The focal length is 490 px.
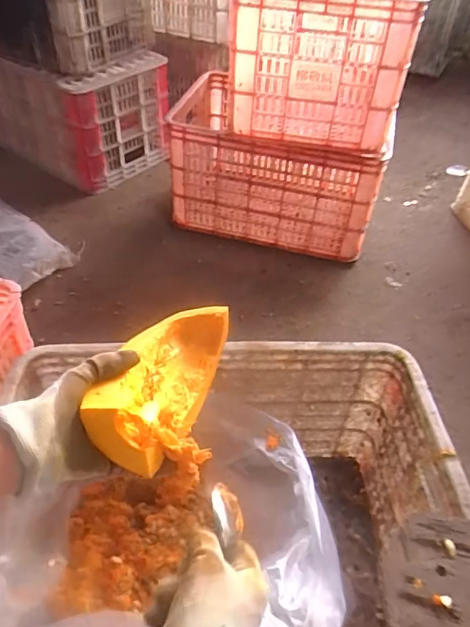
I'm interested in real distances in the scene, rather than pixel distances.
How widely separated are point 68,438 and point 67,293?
0.755m

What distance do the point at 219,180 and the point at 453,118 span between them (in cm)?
139.7

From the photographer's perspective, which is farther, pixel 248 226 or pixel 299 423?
pixel 248 226

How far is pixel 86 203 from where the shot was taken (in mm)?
1346

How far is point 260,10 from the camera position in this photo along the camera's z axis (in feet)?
2.957

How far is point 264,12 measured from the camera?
904 millimetres

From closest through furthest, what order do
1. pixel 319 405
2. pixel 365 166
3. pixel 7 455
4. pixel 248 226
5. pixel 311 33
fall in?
pixel 7 455
pixel 319 405
pixel 311 33
pixel 365 166
pixel 248 226

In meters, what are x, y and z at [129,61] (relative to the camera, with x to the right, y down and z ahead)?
(-0.280, -0.669, 1.307)

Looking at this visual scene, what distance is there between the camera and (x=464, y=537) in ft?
1.348

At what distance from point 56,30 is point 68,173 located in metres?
0.367

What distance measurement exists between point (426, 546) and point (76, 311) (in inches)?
34.63

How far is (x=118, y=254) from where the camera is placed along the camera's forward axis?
1274mm

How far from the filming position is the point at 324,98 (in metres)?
0.970

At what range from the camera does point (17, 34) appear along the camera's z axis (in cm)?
121.0

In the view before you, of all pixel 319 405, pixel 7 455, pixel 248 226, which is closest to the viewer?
pixel 7 455

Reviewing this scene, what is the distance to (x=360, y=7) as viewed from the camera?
0.868 metres

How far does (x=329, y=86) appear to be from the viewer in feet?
3.131

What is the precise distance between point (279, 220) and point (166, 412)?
85.8cm

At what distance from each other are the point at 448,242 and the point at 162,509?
42.90 inches

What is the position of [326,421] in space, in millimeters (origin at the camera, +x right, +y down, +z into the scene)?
(144, 169, 771)

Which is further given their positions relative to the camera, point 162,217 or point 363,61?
point 162,217

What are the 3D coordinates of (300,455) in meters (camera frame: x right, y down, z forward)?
(0.077, 0.165, 0.575)

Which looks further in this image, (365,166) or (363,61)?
(365,166)
